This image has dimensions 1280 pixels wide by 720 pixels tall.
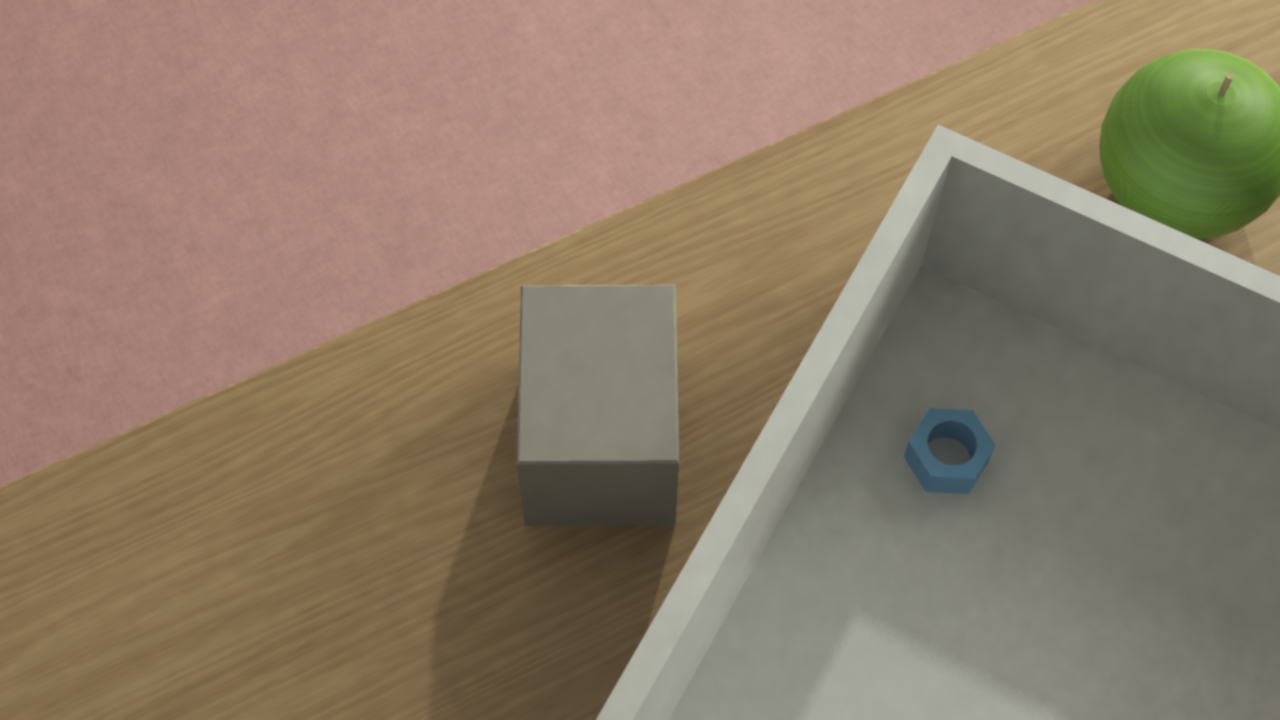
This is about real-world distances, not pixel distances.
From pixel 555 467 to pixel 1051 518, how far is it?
17.4cm

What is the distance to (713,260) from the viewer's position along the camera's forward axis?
68.7 centimetres

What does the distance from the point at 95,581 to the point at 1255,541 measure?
0.392 metres

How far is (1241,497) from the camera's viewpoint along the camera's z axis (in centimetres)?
64.1

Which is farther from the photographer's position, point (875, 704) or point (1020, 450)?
point (1020, 450)

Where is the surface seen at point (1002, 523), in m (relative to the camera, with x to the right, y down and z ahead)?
(0.123, 0.056, 0.636)

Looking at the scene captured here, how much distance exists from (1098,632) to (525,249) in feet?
3.944

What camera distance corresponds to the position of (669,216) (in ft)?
2.281

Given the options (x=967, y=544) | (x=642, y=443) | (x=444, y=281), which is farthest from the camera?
(x=444, y=281)

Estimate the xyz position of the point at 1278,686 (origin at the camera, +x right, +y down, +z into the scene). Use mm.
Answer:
(209, 107, 611)

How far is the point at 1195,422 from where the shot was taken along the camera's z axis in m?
0.654

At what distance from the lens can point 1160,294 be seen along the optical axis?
623 millimetres

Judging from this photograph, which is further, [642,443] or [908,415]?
[908,415]

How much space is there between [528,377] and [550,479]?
0.034 m

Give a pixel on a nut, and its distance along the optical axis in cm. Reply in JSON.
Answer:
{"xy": [959, 431], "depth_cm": 64.4}

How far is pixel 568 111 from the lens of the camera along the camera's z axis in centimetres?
184.9

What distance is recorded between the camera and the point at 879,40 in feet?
6.202

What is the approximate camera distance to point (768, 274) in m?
0.684
